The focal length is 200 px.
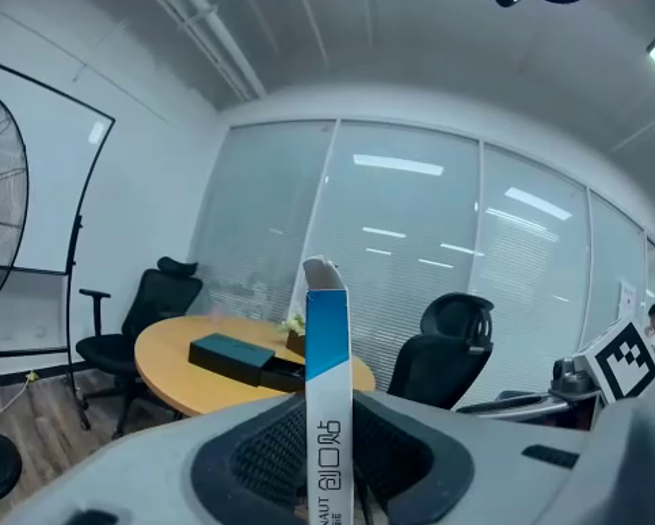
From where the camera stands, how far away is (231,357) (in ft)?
1.661

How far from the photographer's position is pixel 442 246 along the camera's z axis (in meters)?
1.203

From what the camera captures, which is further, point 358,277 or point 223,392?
point 358,277

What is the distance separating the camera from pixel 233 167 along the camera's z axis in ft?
5.434

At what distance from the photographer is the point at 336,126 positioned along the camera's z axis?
1504mm

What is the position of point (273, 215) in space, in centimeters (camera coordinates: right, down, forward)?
(-40.0, -35.9, 149.8)

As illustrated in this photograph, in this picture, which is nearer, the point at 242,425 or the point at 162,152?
the point at 242,425

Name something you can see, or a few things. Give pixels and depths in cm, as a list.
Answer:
- box (327, 418): 8.3 cm

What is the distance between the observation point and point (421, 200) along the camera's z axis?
4.200 feet

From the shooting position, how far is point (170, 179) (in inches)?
56.31

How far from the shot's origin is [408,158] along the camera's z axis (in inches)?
52.87

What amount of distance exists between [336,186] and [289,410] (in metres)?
1.472

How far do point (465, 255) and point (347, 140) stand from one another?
115.9 centimetres

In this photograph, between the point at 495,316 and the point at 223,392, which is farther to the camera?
the point at 495,316

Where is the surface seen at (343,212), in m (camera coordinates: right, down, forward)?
(0.110, -0.339, 1.377)

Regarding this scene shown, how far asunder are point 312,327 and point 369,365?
4.171ft

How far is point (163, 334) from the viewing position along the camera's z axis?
62.2 centimetres

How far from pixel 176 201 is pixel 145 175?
339 mm
